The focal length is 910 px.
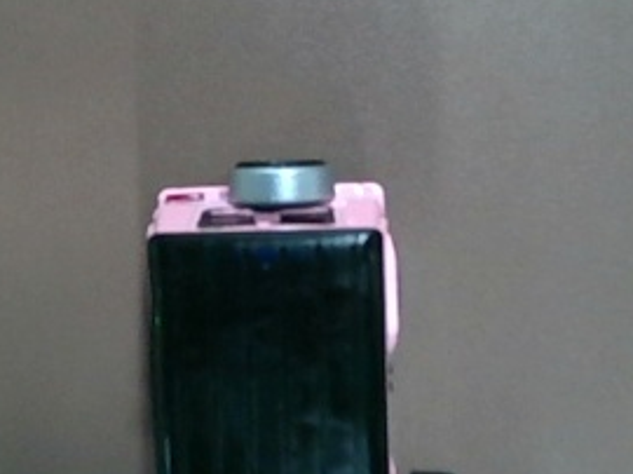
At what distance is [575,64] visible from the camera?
0.21 meters

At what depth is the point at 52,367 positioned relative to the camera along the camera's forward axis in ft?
0.70

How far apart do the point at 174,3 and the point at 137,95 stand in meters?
0.02

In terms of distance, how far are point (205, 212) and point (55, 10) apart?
0.222ft

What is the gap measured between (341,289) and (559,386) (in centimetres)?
8.0

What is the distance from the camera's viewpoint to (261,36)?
0.676 feet

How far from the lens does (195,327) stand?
16.2cm

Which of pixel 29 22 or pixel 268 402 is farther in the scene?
pixel 29 22

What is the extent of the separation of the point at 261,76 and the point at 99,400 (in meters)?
0.09

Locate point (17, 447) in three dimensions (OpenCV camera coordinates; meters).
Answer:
(-0.072, 0.050, 0.215)

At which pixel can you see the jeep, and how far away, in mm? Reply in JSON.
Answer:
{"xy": [275, 465], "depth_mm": 165}

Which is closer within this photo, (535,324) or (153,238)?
(153,238)

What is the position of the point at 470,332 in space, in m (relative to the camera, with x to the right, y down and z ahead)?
(0.034, 0.021, 0.216)

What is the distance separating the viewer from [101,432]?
215 mm

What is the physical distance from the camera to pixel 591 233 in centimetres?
21.4

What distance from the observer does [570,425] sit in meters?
0.22

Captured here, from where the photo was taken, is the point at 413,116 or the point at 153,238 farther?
the point at 413,116

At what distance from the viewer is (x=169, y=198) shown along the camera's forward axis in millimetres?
193

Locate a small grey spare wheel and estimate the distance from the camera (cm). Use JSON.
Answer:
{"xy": [280, 184], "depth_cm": 17.3}
